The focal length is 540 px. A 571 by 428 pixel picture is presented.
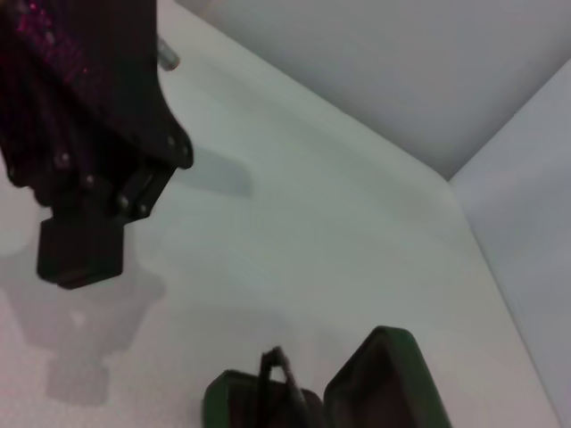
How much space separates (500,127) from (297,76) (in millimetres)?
282

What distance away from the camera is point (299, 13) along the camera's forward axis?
0.599 metres

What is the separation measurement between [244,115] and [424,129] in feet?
0.950

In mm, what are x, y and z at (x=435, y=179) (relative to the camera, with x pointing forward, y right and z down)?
(767, 204, -51)

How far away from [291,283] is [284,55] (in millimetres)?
338

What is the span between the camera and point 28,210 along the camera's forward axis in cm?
29.2

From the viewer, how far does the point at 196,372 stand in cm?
28.8

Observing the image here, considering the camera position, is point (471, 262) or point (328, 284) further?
point (471, 262)

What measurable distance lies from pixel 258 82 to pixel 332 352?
353 millimetres

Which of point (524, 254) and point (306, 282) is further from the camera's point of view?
point (524, 254)

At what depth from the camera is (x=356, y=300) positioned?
43.0cm

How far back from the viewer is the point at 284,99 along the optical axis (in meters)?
0.626

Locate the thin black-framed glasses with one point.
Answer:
[278, 384]

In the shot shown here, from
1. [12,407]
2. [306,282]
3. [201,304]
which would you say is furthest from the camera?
[306,282]

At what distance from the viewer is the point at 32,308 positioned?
25.5cm

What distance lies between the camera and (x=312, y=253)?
0.437 meters

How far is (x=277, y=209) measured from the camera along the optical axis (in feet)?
1.480

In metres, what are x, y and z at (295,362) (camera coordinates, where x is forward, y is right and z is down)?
(0.339, 0.003, 0.092)
